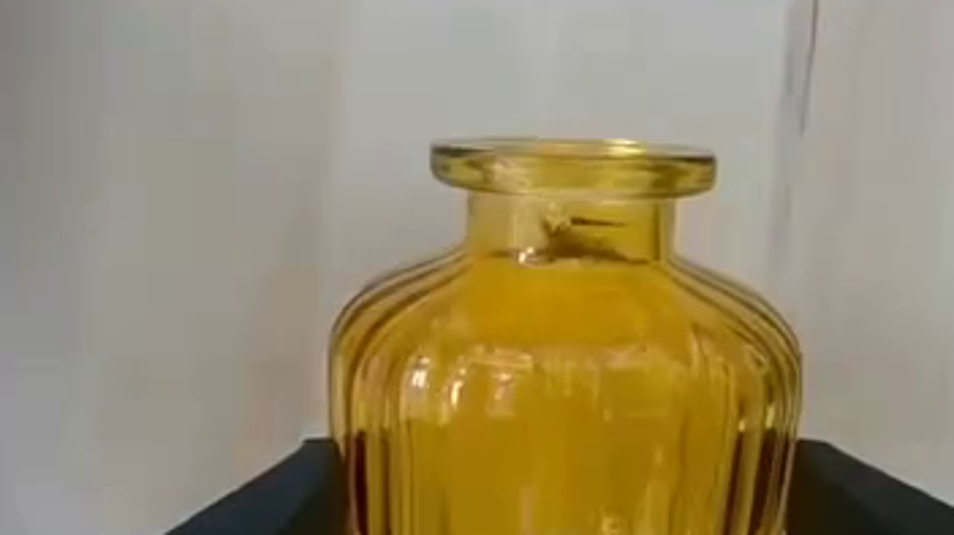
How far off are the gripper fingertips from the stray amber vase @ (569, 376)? 0.025m
